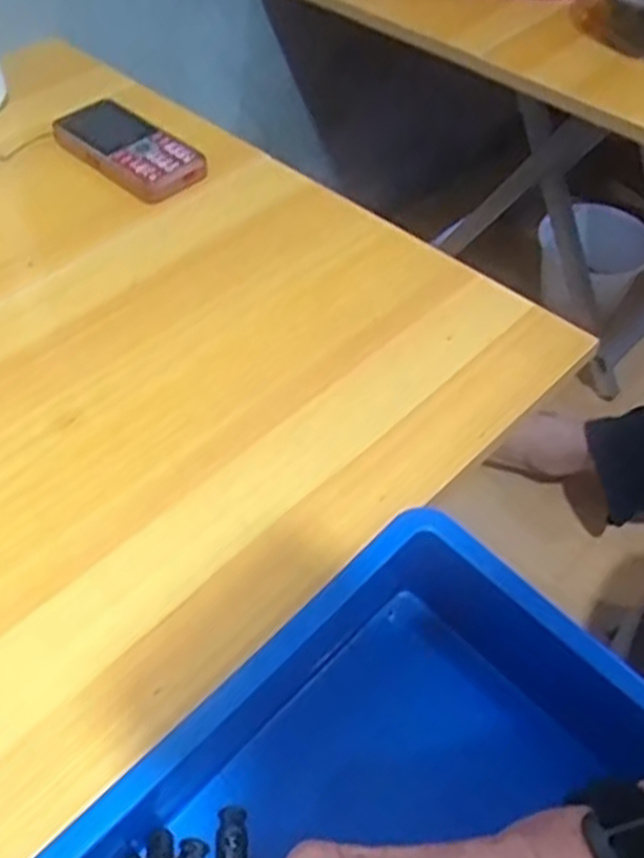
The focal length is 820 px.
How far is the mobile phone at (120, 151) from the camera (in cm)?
63.5
